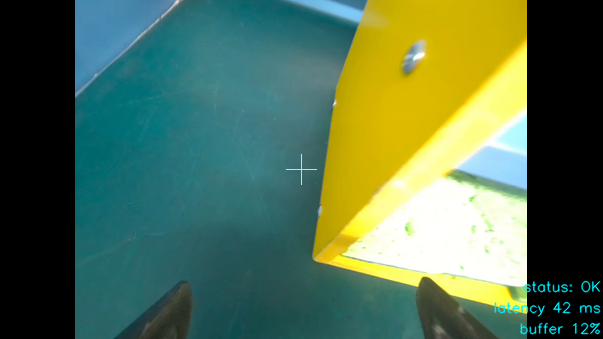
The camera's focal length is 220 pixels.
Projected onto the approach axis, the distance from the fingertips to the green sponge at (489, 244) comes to 6.1 centimetres.
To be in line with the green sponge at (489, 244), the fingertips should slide 14.3 centimetres to the right.
